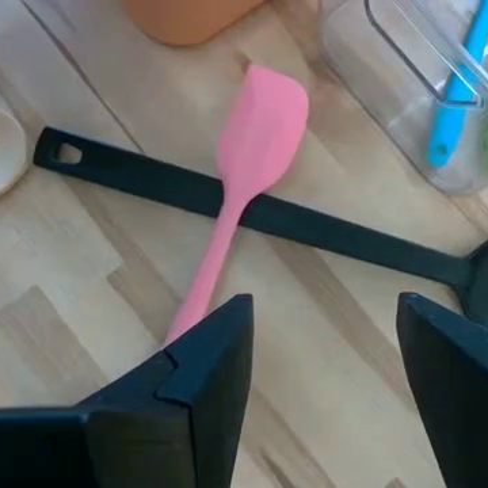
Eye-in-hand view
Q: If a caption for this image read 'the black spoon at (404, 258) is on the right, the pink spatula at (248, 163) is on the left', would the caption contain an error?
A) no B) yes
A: A
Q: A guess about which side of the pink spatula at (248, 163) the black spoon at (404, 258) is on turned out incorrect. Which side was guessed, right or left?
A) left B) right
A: A
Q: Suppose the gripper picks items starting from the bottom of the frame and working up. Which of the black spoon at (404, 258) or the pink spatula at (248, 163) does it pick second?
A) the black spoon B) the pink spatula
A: B
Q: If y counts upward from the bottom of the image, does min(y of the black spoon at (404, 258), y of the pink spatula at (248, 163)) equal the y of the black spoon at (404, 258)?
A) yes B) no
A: A
